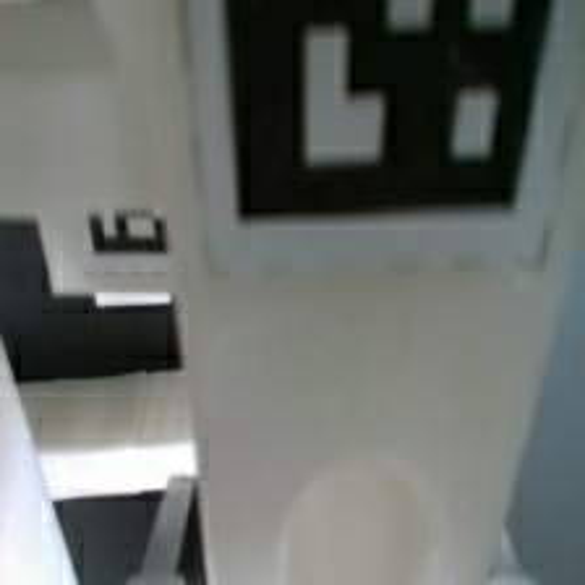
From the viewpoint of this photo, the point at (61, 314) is 8 inches away.
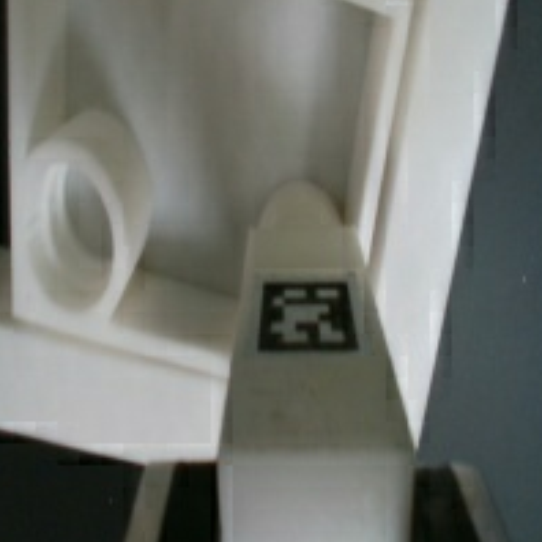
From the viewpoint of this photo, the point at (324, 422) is 3 inches away.
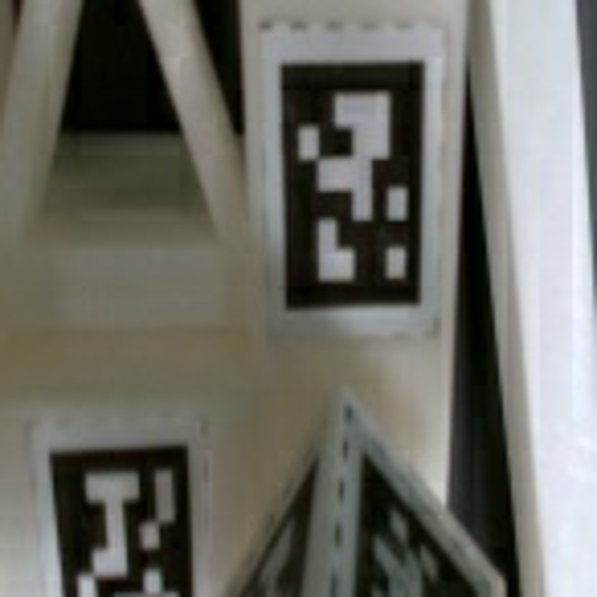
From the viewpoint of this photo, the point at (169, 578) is 4 inches away.
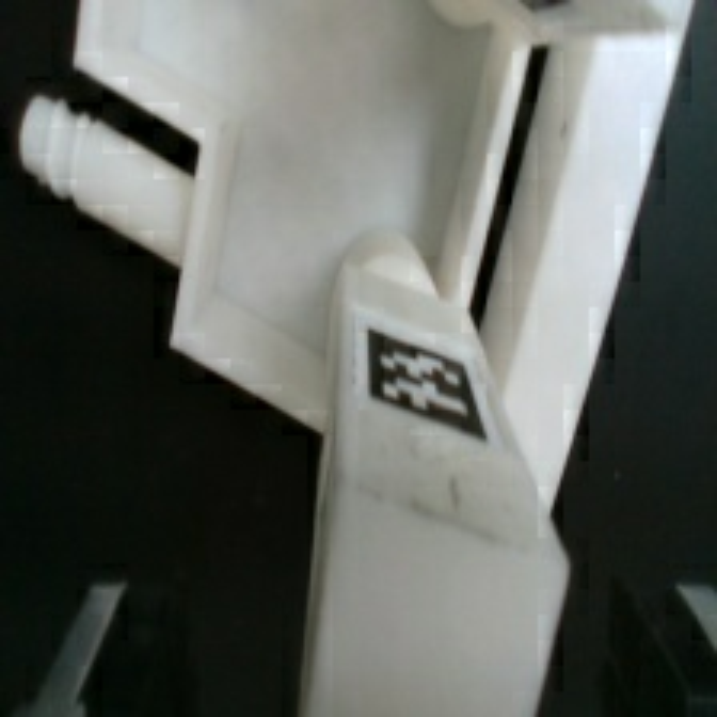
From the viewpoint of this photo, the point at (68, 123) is 5 inches away.
